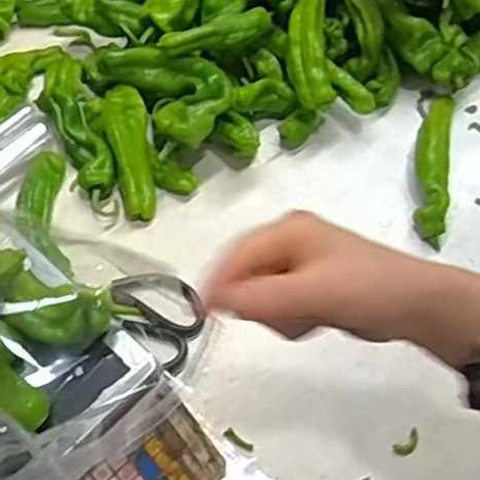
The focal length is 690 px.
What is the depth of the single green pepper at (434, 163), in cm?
73.7
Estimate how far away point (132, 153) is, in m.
0.730
